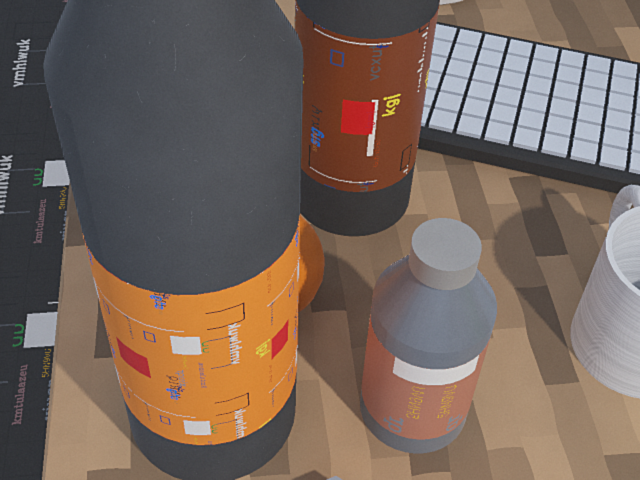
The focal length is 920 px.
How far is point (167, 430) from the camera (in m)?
0.428
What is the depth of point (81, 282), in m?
0.544
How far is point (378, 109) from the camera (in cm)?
49.7
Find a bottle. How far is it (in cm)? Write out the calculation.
Position in the image: (427, 339)
Opposite edges: (369, 327), (488, 343)
Size in the image = √((488 - 369)² + (343 - 327)²) = 120 px
True size ≈ 5.5 cm
Distance from the camera = focal length × true size / size in the image = 920 × 5.5 / 120 = 42.2 cm
